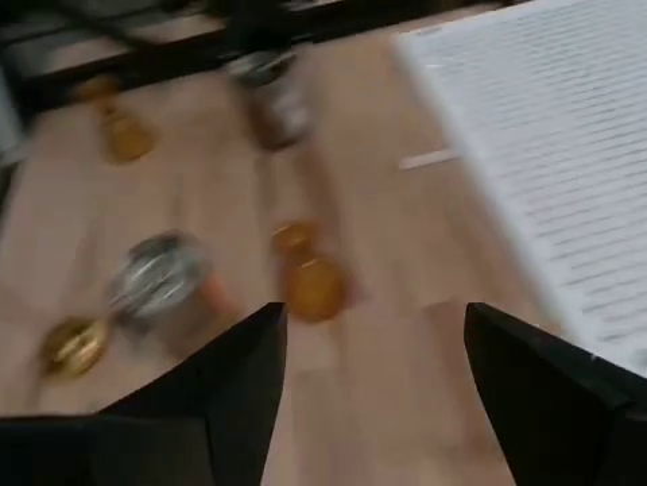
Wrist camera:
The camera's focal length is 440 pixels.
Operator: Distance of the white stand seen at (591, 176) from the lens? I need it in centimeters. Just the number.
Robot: 25.9
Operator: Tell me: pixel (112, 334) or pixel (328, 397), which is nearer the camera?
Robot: pixel (328, 397)
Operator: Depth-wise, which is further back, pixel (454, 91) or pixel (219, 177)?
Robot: pixel (219, 177)
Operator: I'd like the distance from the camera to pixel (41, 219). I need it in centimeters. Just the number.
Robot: 55.3
